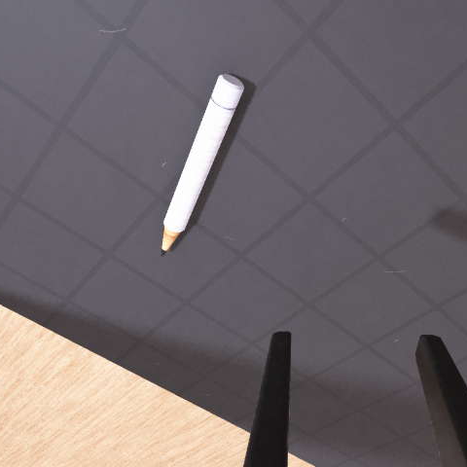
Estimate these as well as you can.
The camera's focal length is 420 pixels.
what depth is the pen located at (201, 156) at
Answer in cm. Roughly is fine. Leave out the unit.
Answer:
17
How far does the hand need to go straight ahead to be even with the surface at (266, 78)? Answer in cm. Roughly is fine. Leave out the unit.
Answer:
9
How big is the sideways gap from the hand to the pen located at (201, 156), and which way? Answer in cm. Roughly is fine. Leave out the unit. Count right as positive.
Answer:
-5
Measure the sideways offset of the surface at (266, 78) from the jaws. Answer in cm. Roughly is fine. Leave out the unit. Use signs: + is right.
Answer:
-3
